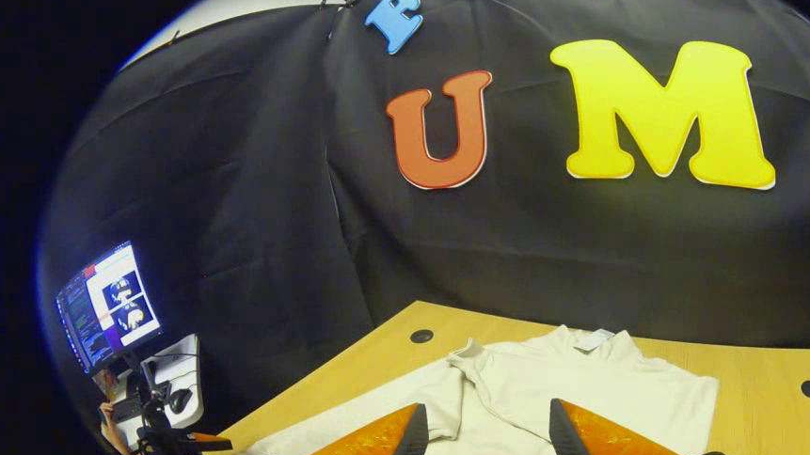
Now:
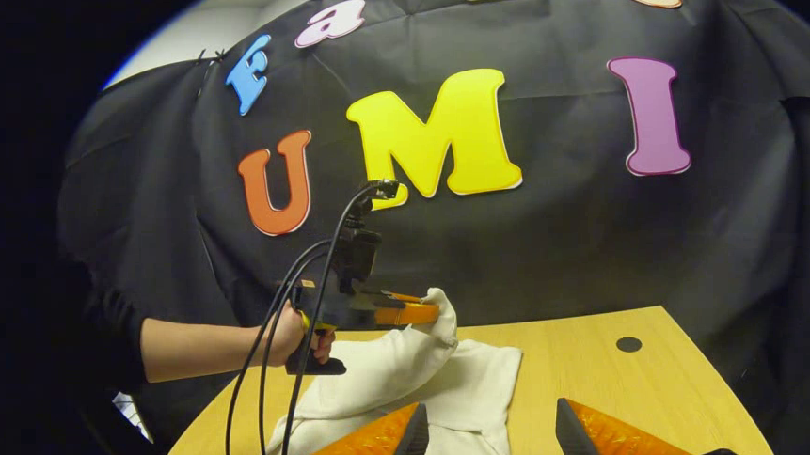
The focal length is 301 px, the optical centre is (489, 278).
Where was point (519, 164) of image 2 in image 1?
[773, 163]
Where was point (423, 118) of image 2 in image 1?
[660, 80]
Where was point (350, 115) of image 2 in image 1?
[555, 58]
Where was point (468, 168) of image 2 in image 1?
[717, 153]
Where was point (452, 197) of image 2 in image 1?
[690, 183]
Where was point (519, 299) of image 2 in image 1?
[724, 319]
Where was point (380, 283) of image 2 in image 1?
[567, 270]
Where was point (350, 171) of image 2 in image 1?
[555, 125]
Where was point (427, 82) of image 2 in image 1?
[657, 41]
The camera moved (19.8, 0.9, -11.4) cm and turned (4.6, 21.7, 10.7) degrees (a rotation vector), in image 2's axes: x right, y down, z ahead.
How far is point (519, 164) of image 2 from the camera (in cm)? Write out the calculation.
Match in image 1: (773, 163)
Lens distortion: too large to triangulate
Depth ~ 54.4 cm
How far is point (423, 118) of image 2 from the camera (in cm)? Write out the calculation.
Match in image 1: (660, 80)
Lens distortion: too large to triangulate
Depth ~ 52.5 cm
